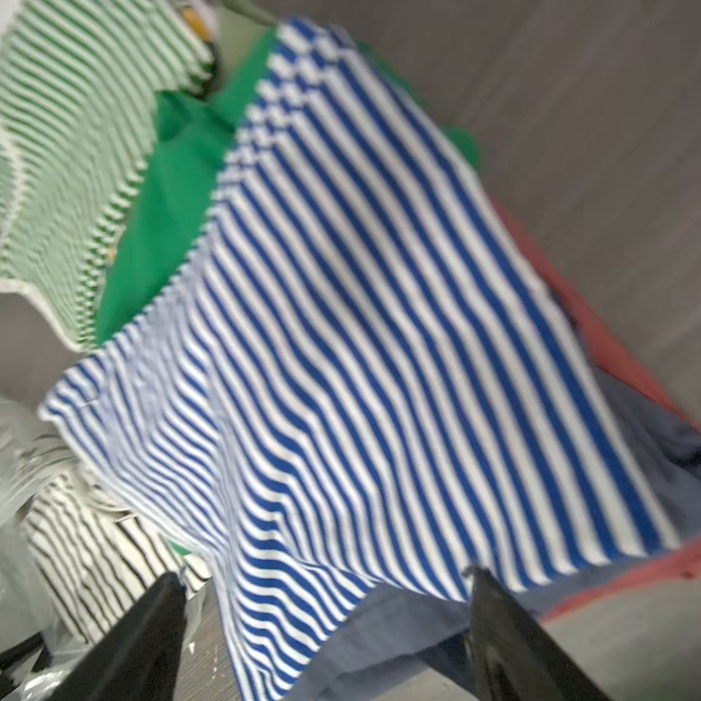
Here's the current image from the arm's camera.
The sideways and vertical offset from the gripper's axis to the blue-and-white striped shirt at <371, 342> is 1.0 centimeters to the right and 2.2 centimeters up.
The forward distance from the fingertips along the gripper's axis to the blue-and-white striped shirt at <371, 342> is 8.4 centimeters.
